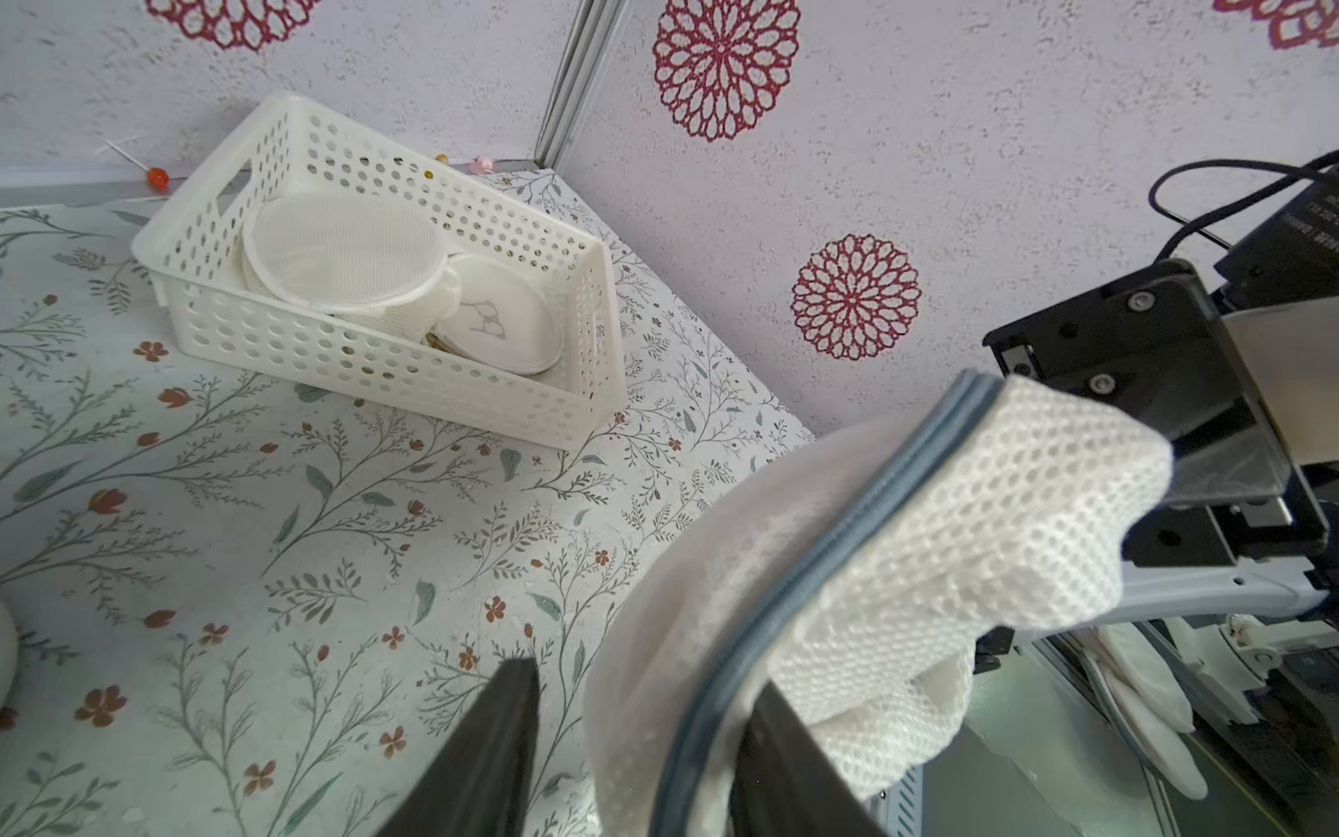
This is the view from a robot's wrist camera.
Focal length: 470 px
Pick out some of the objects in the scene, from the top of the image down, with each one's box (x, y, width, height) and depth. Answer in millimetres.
1. white plastic basket: [132, 92, 494, 356], 318 mm
2. white round lid: [243, 191, 206, 124], 406 mm
3. white round lid: [433, 255, 129, 120], 510 mm

